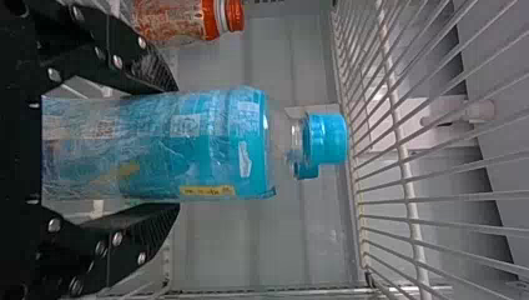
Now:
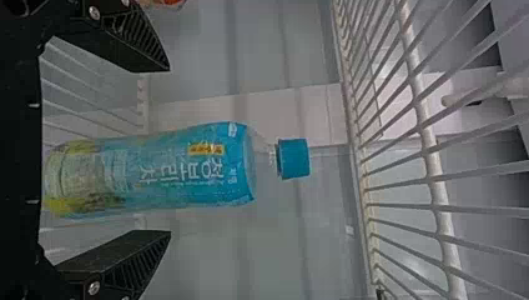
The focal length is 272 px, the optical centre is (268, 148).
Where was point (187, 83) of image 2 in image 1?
hidden
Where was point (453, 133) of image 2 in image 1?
[428, 147]
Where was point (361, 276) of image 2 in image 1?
[352, 266]
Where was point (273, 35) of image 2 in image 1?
[284, 62]
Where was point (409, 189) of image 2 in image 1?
[393, 193]
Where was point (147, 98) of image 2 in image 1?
hidden
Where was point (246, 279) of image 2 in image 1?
[257, 265]
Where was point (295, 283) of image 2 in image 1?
[298, 269]
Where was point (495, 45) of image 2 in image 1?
[463, 78]
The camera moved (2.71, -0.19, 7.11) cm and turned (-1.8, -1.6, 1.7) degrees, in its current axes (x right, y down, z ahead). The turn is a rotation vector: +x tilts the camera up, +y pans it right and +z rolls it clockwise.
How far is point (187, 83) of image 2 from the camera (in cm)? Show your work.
In image 1: hidden, so can't triangulate
Depth ≈ 39.2 cm
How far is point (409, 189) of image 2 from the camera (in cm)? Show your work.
In image 1: (393, 193)
Lens distortion: small
Without the rotation = (393, 193) rotated by (1.8, 1.6, -1.7) degrees = (403, 181)
Shift in y = 181 − 189 = -8 px, too small to triangulate
Depth ≈ 33.6 cm
